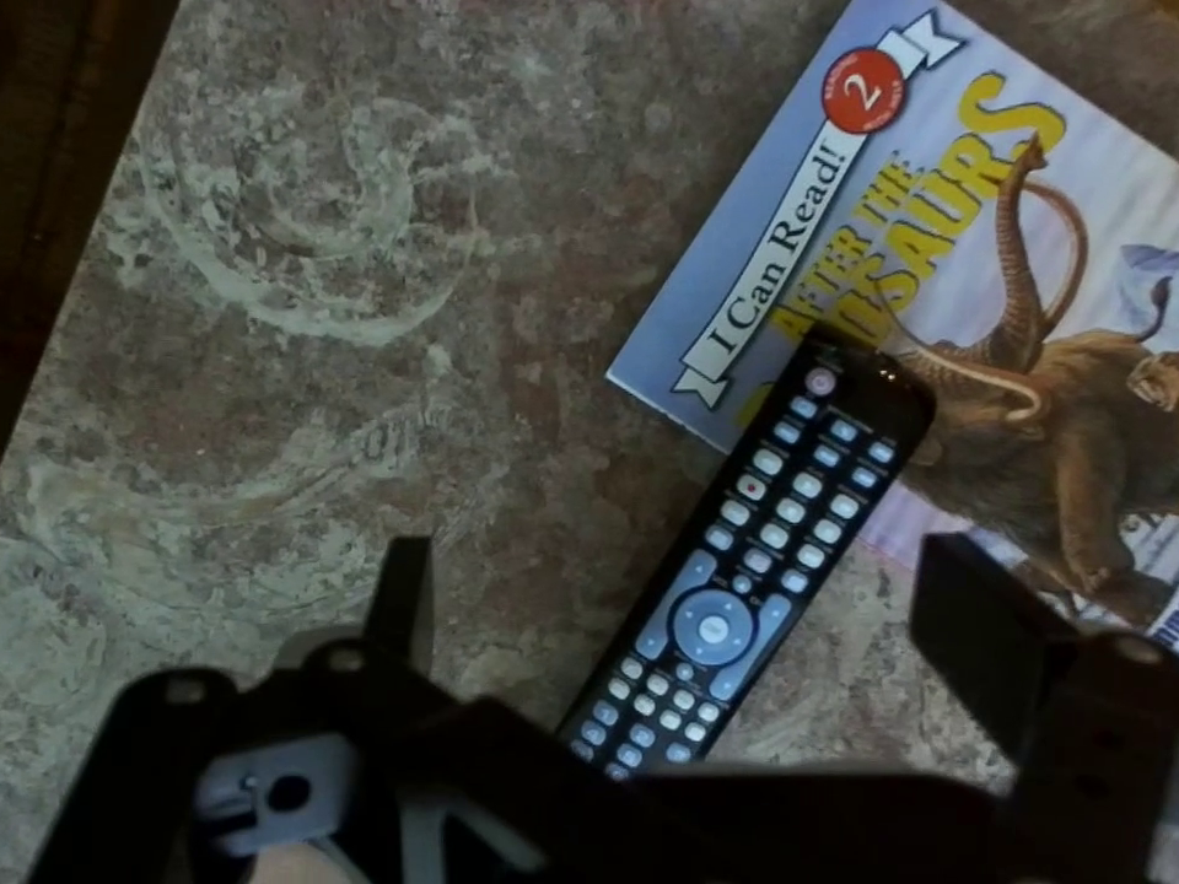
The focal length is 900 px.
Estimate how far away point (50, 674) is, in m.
0.35
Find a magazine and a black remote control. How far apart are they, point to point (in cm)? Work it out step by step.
Magazine: pixel (954, 216), depth ≈ 28.3 cm
Black remote control: pixel (840, 425), depth ≈ 26.6 cm
Offset across the image ≈ 7.8 cm
Depth offset = 28.3 − 26.6 = 1.7 cm
Distance = √(offset across the image² + depth offset²) = √(7.8² + 1.7²) = 8.0 cm
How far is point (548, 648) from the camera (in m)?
0.33
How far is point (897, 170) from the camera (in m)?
0.28
